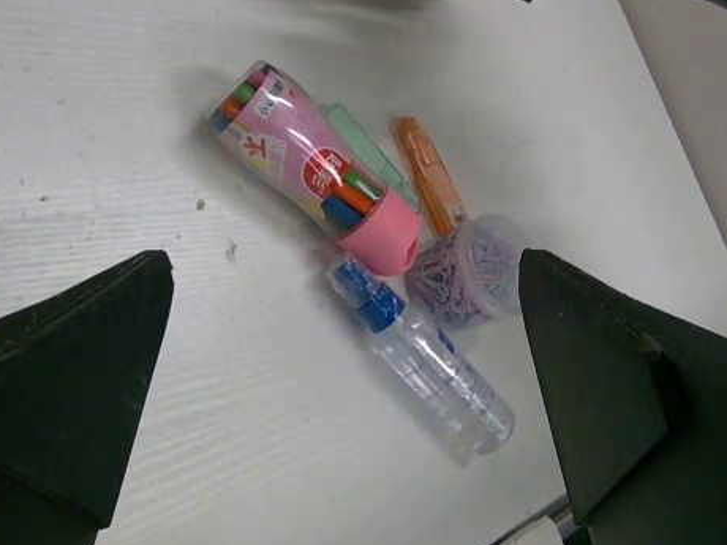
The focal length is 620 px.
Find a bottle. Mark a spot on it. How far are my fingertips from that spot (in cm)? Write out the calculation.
Where the fingertips would meet: pixel (340, 262), depth ≈ 14.9 cm
Bottle: pixel (474, 422), depth ≈ 32.7 cm
Forward = object depth - fingertip depth = 32.7 - 14.9 = 17.8 cm
Right of the fingertips ≈ 6.4 cm
Down from the fingertips ≈ 10.4 cm
Distance = √(forward² + right² + down²) = √(17.8² + 6.4² + 10.4²) = 21.6 cm
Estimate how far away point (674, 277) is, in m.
0.556
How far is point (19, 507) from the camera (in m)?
0.084
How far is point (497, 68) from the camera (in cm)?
50.7
